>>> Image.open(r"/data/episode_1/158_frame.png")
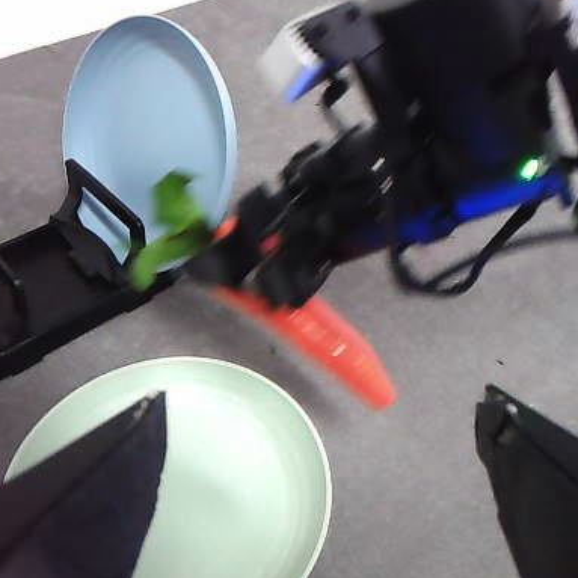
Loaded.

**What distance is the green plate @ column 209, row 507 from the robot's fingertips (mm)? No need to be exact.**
The gap is 337 millimetres.

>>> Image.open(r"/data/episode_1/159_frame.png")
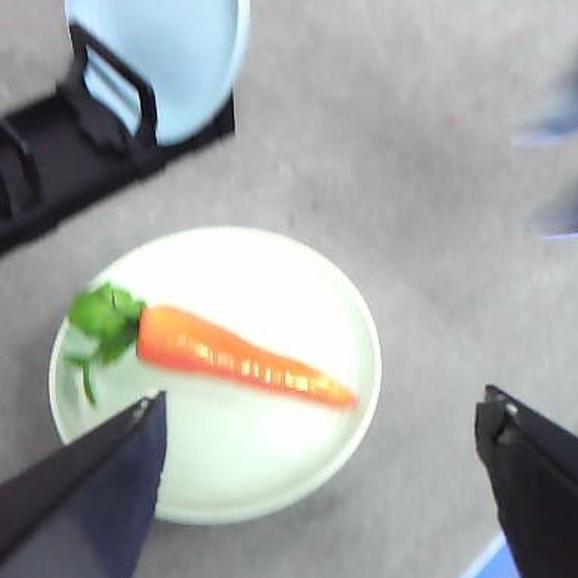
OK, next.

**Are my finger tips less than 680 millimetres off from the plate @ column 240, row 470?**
yes

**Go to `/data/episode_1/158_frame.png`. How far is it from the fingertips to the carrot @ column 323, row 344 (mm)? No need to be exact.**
The carrot @ column 323, row 344 is 338 millimetres away.

